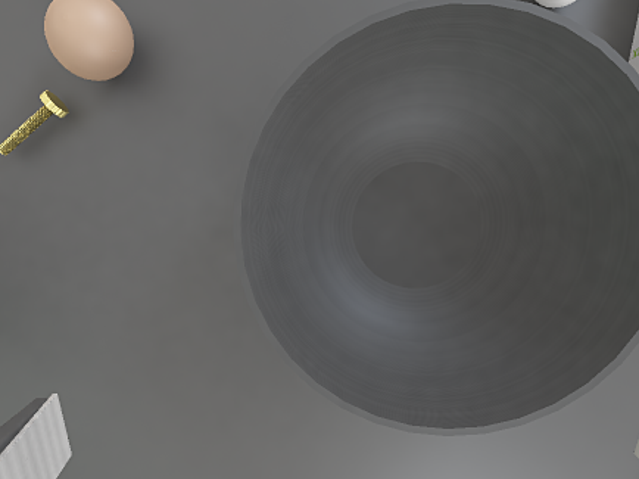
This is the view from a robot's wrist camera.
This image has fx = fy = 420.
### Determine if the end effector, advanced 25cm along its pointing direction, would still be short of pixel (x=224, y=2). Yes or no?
No

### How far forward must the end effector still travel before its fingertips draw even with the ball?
Approximately 15.0cm.

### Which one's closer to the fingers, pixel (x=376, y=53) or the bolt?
Pixel (x=376, y=53) is the closer one.

